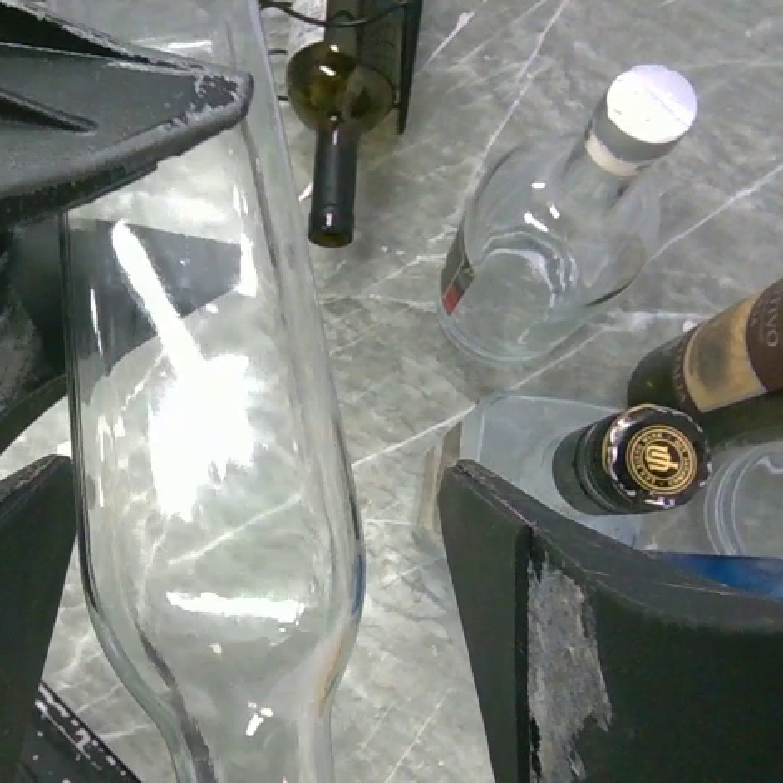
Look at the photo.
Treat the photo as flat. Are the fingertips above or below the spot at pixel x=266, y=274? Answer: Below.
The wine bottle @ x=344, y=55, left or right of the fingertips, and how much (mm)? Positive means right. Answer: 40
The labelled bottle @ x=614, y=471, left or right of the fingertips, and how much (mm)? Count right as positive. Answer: 94
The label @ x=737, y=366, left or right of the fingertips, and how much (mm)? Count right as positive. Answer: 218
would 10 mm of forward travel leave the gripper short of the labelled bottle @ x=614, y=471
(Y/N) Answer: Y.
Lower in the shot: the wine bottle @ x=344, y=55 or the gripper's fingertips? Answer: The gripper's fingertips.
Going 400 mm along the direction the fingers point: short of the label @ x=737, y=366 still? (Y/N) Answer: N.
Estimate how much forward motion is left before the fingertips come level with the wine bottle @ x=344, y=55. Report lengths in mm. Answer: 365
